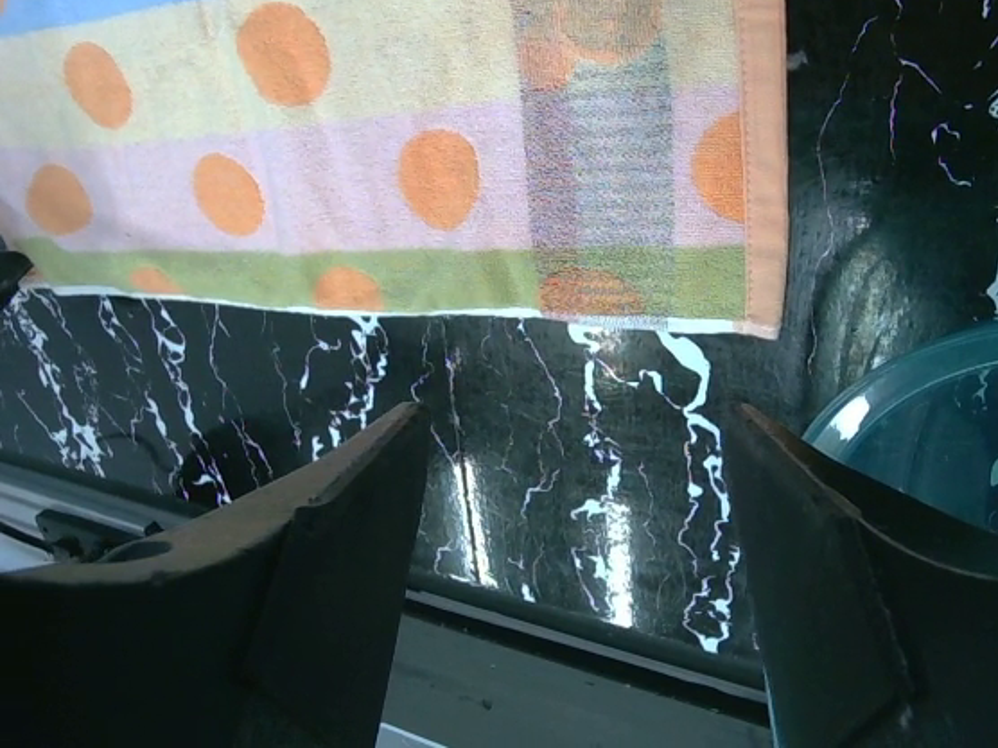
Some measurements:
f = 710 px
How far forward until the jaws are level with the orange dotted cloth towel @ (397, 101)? 185 millimeters
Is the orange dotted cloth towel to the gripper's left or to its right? Left
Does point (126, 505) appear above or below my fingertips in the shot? Below
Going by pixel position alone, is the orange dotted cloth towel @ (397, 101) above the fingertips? Yes
